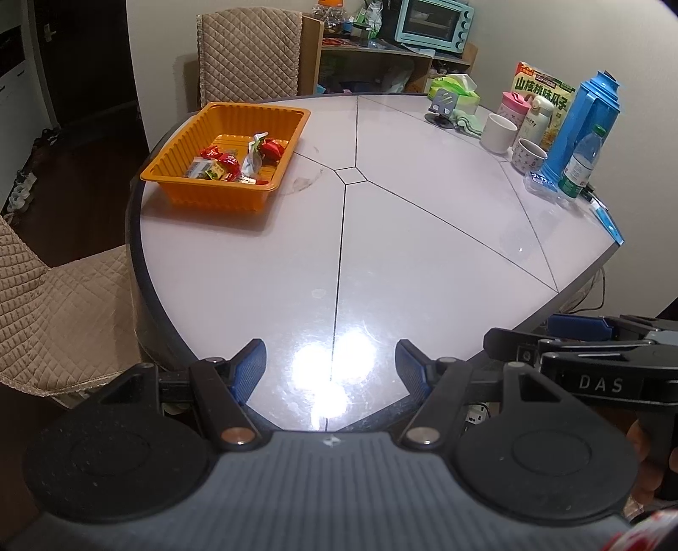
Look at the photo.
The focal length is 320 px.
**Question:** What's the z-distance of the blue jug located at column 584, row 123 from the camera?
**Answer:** 50.7 centimeters, roughly.

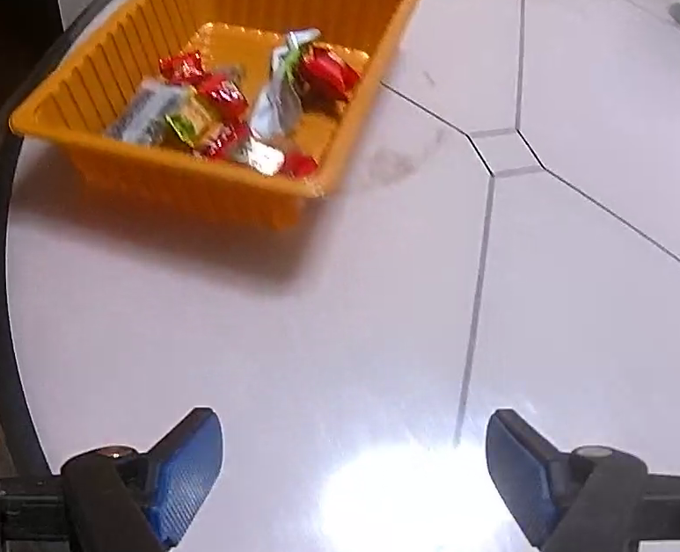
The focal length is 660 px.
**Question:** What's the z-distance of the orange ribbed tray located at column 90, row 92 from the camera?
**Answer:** 43.0 centimeters, roughly.

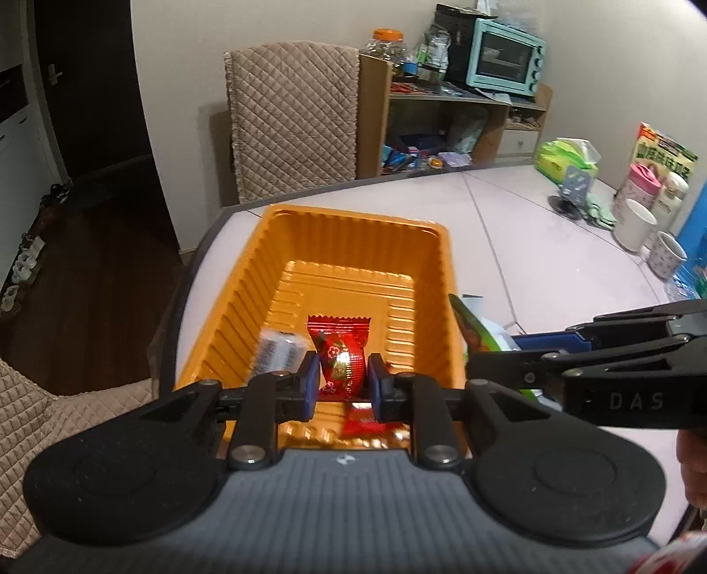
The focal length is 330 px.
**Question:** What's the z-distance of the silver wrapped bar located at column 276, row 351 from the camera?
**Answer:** 29.2 centimeters, roughly.

